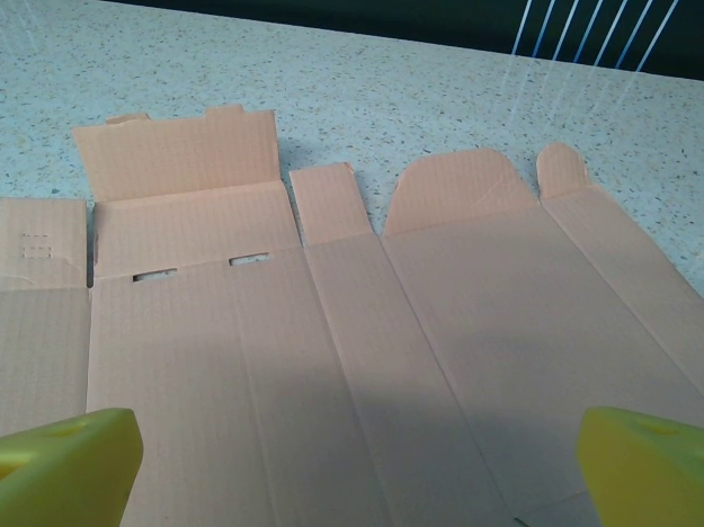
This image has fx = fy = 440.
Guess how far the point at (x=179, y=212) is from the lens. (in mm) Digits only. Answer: 242
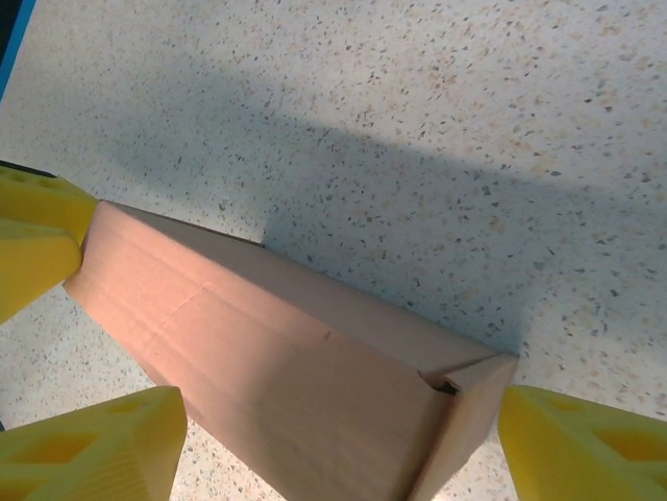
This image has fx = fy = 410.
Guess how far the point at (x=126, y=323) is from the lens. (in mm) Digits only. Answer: 138
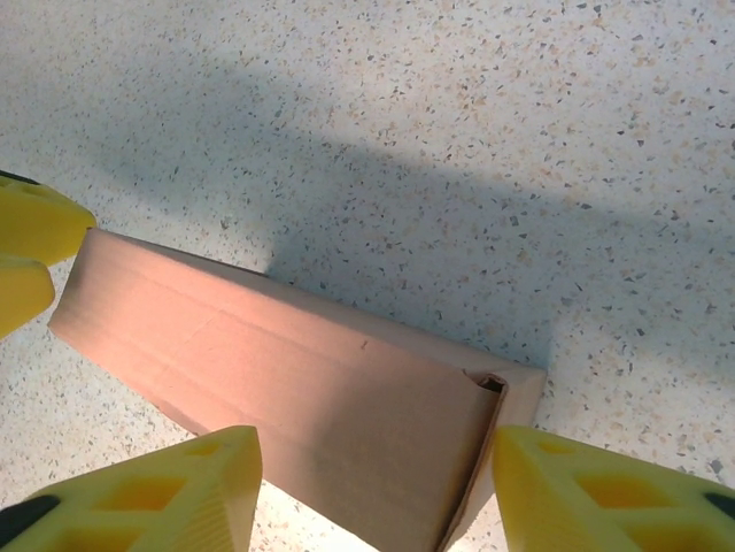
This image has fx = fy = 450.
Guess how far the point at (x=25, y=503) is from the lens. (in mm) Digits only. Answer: 63
